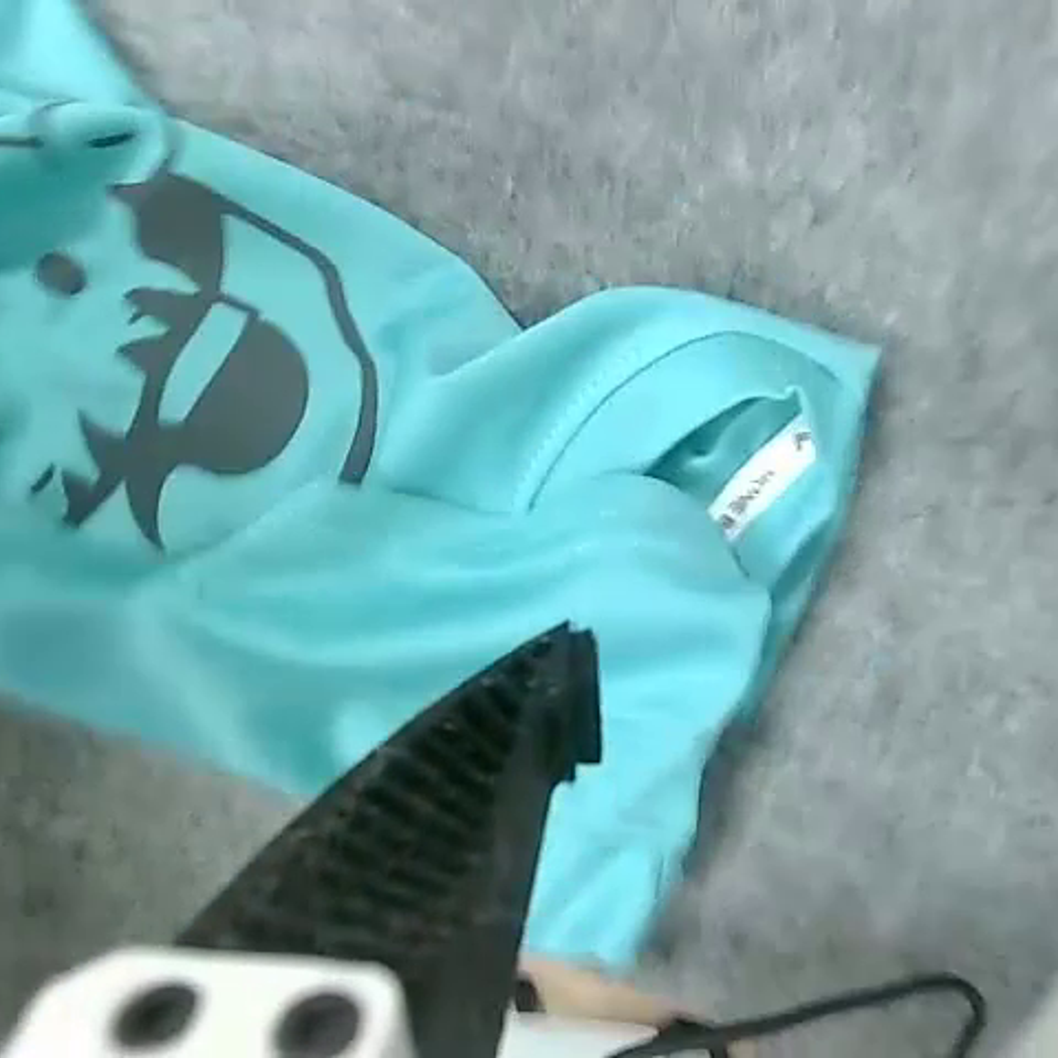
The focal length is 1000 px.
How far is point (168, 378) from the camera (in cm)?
23.7
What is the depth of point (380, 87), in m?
0.23
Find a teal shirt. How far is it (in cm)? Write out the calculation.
Pixel: (408, 552)
Edge pixels: (191, 752), (416, 232)
Span in pixels = sqrt((416 - 191)^2 + (752 - 232)^2) = 567 px
Real span ≈ 13.7 cm
Distance from the camera = focal length * real span / span in pixels = 1000 * 13.7 / 567 = 24.2 cm
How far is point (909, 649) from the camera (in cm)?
24.7
